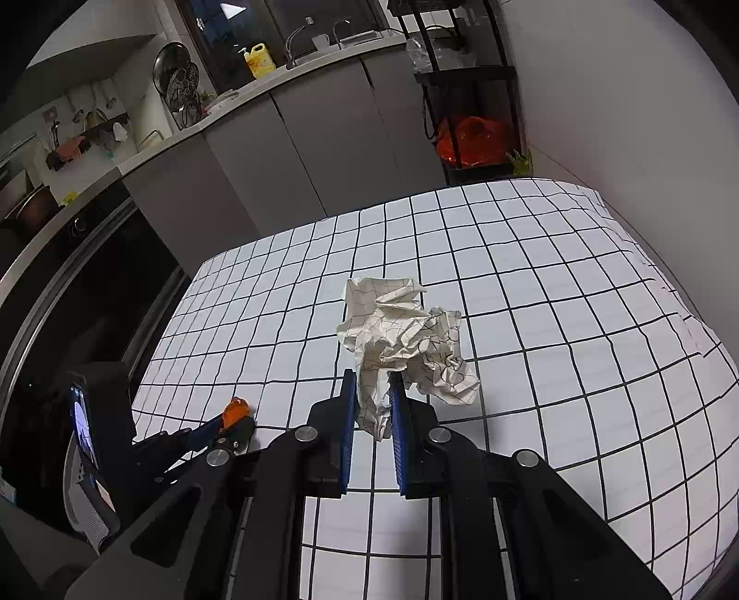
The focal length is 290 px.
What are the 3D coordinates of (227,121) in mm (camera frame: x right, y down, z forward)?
(-580, -784, 842)

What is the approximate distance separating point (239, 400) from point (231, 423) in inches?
0.89

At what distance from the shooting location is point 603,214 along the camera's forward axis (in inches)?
10.98

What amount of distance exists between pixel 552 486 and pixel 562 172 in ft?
2.119

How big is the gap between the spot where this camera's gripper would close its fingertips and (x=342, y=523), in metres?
0.110

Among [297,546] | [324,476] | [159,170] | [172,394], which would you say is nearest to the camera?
[297,546]

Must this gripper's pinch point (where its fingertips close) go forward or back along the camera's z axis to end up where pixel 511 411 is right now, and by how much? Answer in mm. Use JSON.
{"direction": "forward", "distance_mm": 42}

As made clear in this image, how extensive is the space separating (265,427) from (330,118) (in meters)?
1.049

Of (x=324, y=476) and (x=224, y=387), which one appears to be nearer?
(x=324, y=476)

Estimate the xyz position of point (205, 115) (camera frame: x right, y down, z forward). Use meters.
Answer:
(-0.911, -1.099, 1.071)

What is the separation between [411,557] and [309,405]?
0.147m

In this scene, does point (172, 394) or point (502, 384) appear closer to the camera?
point (502, 384)

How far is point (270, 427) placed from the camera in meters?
0.224

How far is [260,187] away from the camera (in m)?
1.085

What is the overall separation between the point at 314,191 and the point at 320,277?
918mm

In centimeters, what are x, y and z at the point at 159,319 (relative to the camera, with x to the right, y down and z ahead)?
(-63.0, 1.3, 67.6)

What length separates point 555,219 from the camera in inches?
11.13

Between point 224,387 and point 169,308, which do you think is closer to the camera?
point 224,387

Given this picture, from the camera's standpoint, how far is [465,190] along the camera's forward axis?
370 millimetres

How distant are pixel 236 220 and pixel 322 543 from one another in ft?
4.058

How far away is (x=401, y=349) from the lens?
123 mm

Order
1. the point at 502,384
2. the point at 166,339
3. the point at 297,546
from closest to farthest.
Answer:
the point at 297,546, the point at 502,384, the point at 166,339

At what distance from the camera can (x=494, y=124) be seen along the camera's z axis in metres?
0.556

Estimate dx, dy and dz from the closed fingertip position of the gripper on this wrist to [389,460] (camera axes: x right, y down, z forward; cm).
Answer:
(1.1, 6.4, 4.9)

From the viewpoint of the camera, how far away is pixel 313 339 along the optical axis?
27.8cm

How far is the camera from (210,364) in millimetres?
306

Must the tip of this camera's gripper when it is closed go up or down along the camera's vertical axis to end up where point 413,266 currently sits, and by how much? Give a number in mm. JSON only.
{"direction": "up", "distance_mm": 90}
